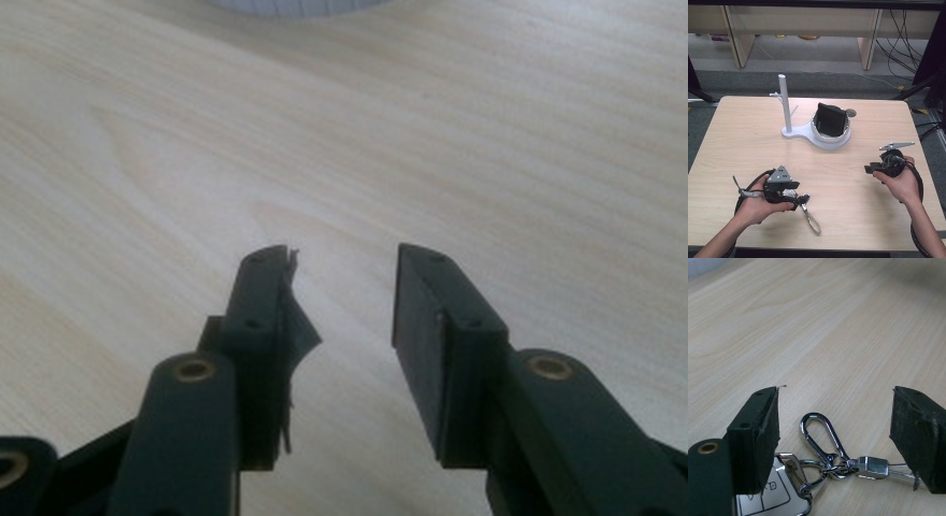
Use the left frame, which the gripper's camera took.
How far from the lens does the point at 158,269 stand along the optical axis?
0.167 m

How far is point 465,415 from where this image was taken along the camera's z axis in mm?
79

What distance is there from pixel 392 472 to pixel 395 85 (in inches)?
4.99

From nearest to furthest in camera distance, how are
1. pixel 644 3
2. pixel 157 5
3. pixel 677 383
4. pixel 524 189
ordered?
pixel 677 383 < pixel 524 189 < pixel 644 3 < pixel 157 5

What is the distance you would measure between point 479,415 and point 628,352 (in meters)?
0.085

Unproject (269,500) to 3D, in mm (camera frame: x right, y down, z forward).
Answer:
(-20, 66, 138)

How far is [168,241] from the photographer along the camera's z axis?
6.72 inches

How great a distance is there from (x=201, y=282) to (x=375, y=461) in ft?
0.250

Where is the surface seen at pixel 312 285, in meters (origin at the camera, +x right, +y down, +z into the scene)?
(-0.010, 0.009, 0.159)

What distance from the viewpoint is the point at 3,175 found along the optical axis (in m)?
0.189

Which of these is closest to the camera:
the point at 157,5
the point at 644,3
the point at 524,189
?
the point at 524,189

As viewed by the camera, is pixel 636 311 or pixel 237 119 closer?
pixel 636 311

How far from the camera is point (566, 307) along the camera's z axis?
149mm

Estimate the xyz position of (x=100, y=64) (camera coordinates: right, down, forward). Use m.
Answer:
(-0.102, -0.081, 0.204)

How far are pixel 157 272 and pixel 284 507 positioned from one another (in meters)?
0.083

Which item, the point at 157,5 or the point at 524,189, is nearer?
the point at 524,189

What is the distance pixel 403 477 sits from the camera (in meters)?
0.137

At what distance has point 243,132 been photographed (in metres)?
0.184

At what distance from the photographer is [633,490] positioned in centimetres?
5.3

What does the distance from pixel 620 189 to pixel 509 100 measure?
0.148ft

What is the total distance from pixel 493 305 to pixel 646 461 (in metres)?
0.095

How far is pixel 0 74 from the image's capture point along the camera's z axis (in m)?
0.209

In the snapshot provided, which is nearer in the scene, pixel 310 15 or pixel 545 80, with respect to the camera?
pixel 545 80
